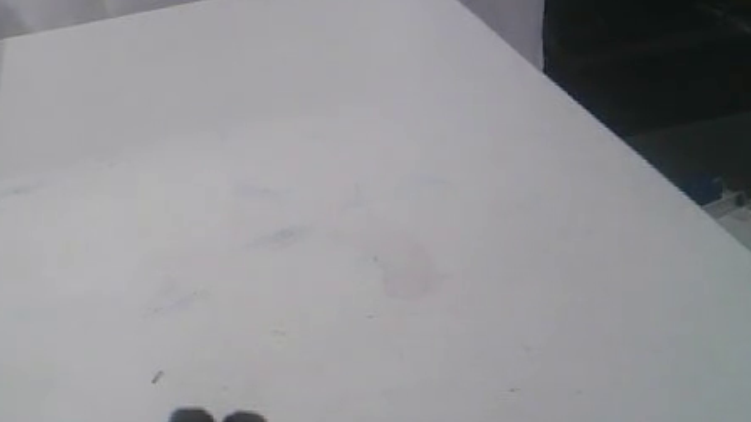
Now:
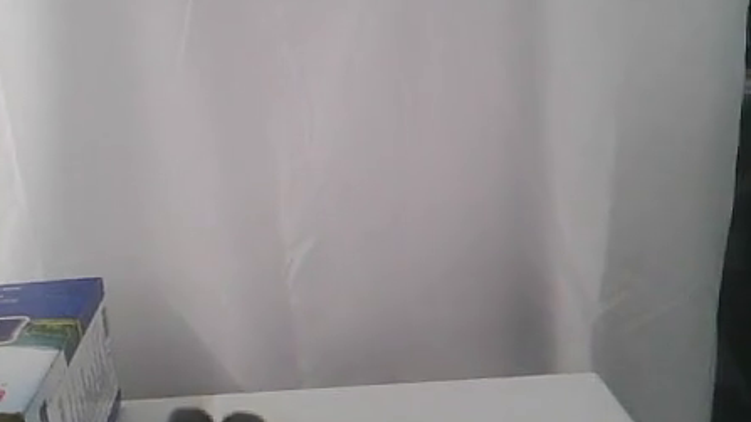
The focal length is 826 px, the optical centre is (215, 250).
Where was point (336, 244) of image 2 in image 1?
out of view
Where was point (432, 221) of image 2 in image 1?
out of view
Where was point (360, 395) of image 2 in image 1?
[170, 17]
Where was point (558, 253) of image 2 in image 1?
out of view
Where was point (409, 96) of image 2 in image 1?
out of view
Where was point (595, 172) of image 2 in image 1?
out of view
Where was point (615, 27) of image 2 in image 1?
out of view
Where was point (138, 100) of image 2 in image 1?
out of view
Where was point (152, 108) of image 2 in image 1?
out of view
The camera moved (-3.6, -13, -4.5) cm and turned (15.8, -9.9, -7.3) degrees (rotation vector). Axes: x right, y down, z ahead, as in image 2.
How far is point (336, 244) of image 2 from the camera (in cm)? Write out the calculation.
Match in image 1: out of view, so can't triangulate
Estimated depth ≈ 80.7 cm
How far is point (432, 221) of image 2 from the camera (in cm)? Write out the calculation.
Match in image 1: out of view, so can't triangulate
Estimated depth ≈ 79.3 cm
